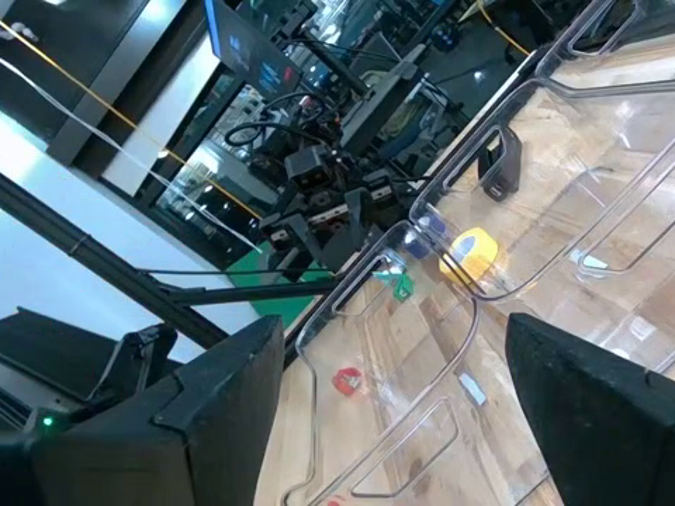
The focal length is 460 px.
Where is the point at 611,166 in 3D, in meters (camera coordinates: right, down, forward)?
(0.245, -0.078, 0.400)

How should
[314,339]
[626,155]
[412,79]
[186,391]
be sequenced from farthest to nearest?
[412,79], [314,339], [626,155], [186,391]

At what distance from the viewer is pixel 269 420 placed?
96 mm

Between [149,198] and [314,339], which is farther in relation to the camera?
[149,198]

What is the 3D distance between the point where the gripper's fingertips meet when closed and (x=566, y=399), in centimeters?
4.0

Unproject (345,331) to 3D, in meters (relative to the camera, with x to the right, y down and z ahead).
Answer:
(0.012, 0.114, 0.670)

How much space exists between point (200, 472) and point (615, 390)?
0.203 feet

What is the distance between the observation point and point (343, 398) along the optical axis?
1.750 ft

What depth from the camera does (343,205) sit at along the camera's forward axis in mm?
563

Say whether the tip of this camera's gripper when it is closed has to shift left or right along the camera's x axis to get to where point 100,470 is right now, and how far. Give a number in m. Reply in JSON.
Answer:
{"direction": "left", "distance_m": 0.037}

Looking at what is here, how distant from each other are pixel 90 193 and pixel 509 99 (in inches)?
110.30

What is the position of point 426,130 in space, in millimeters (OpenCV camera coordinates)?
(615, -844, 3132)

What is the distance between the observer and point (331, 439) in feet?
1.62

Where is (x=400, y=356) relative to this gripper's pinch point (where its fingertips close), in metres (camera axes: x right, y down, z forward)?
(0.053, 0.092, 0.382)

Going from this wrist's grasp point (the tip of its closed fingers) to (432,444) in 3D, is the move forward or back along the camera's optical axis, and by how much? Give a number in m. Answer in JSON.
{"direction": "forward", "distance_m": 0.244}

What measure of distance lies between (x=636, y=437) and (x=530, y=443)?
0.25 metres

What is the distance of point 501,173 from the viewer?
21.38 inches

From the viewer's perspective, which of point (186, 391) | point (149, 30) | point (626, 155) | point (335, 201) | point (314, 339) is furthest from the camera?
point (149, 30)

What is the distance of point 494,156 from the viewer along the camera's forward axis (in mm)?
581

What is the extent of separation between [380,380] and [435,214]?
269 millimetres

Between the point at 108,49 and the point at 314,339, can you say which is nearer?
the point at 314,339

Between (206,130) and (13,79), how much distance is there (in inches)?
43.60

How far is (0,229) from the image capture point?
253.6 centimetres

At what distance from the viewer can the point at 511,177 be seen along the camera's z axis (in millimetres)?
541

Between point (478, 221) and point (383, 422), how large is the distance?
264 millimetres

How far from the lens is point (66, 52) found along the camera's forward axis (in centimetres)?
270.7
